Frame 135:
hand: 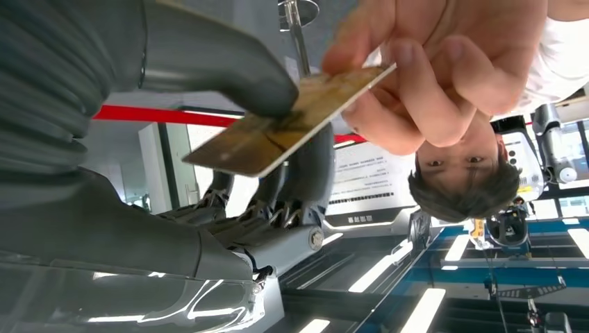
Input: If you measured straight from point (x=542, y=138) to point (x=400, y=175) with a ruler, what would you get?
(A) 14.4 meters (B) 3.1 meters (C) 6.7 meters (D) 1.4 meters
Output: (C) 6.7 meters
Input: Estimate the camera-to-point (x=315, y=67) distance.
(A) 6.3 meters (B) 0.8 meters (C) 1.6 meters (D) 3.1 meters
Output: (D) 3.1 meters
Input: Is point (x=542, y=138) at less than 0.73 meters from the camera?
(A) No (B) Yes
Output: (A) No
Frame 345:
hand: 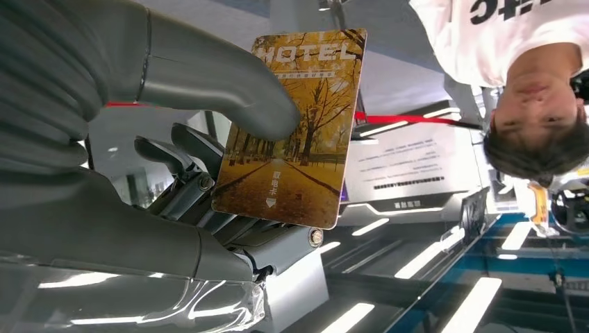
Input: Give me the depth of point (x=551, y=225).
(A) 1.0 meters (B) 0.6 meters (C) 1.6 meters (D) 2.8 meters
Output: (C) 1.6 meters
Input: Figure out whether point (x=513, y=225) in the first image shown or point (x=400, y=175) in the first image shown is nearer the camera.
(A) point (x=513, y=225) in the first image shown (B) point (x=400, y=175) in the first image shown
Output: (A) point (x=513, y=225) in the first image shown
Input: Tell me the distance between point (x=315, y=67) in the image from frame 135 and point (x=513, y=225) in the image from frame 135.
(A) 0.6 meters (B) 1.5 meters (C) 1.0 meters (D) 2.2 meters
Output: (D) 2.2 meters
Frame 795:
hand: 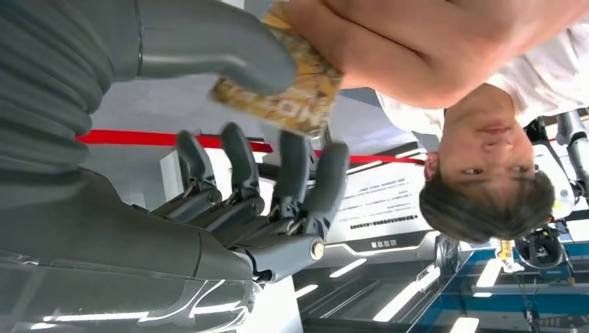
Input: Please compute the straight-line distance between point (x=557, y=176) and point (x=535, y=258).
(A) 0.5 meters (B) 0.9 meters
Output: (A) 0.5 meters
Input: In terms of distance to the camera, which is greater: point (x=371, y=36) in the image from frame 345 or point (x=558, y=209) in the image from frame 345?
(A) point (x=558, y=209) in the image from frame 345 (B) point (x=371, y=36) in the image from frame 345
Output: (B) point (x=371, y=36) in the image from frame 345
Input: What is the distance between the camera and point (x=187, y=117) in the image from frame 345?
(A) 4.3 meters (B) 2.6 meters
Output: (A) 4.3 meters
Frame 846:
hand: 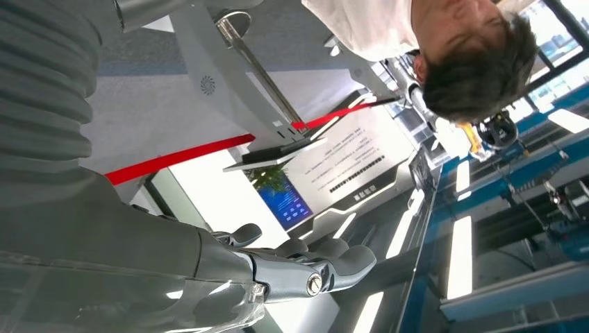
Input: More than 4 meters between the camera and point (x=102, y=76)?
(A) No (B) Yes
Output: (A) No
